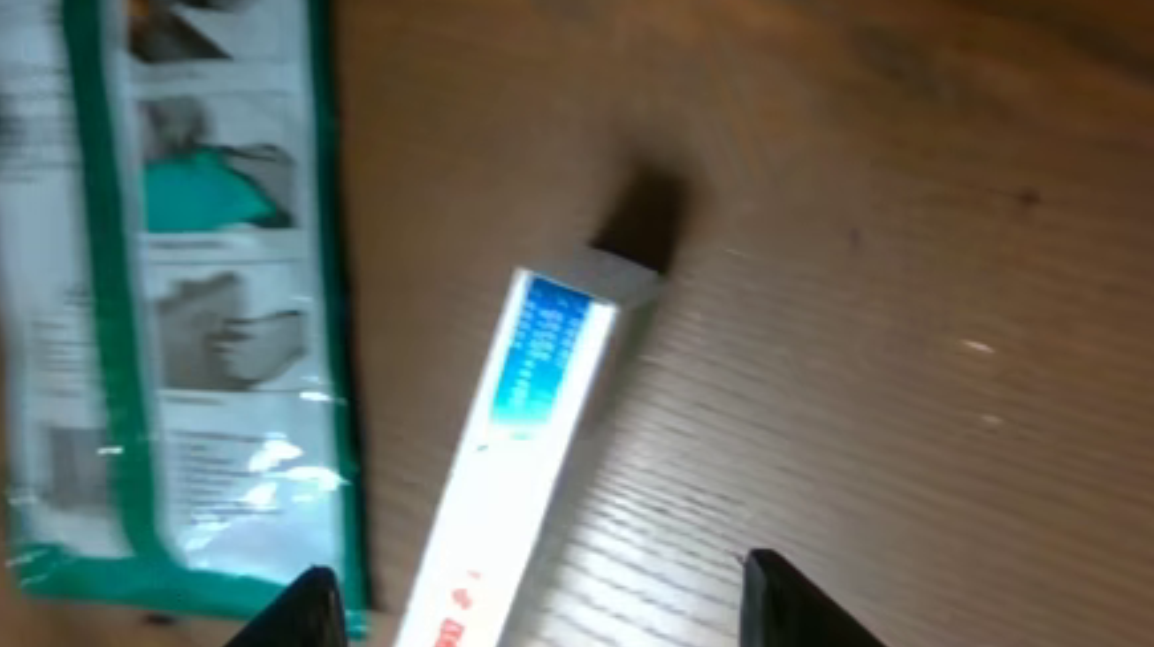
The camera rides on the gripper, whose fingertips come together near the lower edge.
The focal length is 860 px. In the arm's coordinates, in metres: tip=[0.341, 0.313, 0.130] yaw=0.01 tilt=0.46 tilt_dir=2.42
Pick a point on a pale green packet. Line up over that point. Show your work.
Pale green packet: at (155, 176)
Where the gripper would land: (710, 392)
Error right in the picture ≈ -0.158 m
Error up in the picture ≈ 0.057 m
Picture right, in the arm's axes = (cos(yaw), sin(yaw)) = (cos(0.01), sin(0.01)) = (1.000, 0.010)
Picture up, in the arm's axes = (-sin(yaw), cos(yaw)) = (-0.010, 1.000)
Move = error right × picture right + error up × picture up = -0.158 × (1.000, 0.010) + 0.057 × (-0.010, 1.000) = (-0.159, 0.055) m
Target = tip + move = (0.341, 0.313) + (-0.159, 0.055) = (0.182, 0.368) m
Distance to move = √((-0.159)² + 0.055²) = 0.168 m
Lined up before the move (within 0.02 m)? 0.168 ≥ 0.02, so no
